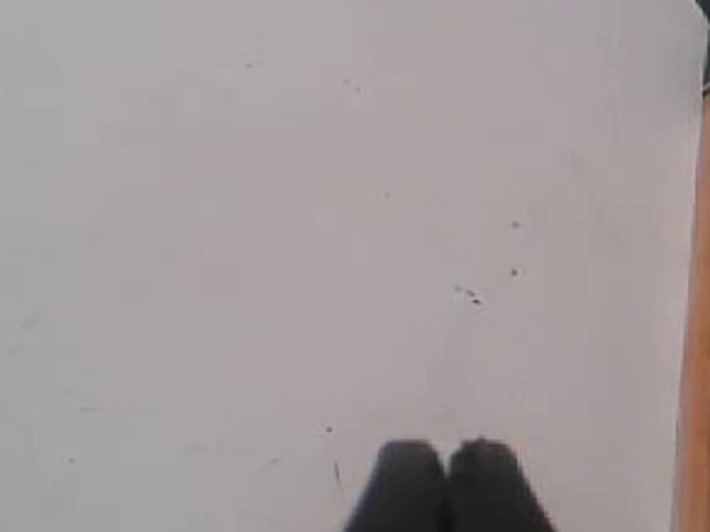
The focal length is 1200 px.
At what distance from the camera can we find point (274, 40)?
1.371ft

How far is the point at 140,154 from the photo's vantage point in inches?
14.57

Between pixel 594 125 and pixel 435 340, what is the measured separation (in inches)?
4.41

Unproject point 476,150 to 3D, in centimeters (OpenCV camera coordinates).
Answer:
(3.9, -3.7, 37.8)

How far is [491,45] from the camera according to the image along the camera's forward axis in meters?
0.421

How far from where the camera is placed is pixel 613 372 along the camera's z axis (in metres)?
0.314

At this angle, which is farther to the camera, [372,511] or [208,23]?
[208,23]

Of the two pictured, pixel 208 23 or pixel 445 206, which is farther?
pixel 208 23

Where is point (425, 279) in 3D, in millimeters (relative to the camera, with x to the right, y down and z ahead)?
(20, 4, 336)

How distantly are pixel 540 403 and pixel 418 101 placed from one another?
0.427 feet

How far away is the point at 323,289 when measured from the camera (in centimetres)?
33.2

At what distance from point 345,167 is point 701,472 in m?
0.149

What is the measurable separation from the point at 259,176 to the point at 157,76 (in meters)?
0.061

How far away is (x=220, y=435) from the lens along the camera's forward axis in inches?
11.67

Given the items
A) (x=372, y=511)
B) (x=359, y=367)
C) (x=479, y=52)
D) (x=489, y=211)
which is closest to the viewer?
(x=372, y=511)

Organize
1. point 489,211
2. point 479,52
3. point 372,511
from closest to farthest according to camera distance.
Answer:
point 372,511
point 489,211
point 479,52

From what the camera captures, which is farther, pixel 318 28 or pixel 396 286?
pixel 318 28

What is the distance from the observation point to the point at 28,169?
36.4 centimetres

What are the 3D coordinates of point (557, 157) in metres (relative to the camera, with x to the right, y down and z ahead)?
(0.064, -0.034, 0.377)

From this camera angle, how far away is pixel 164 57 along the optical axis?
407 mm

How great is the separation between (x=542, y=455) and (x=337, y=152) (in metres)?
0.125

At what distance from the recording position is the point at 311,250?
343 millimetres

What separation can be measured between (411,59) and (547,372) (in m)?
0.144
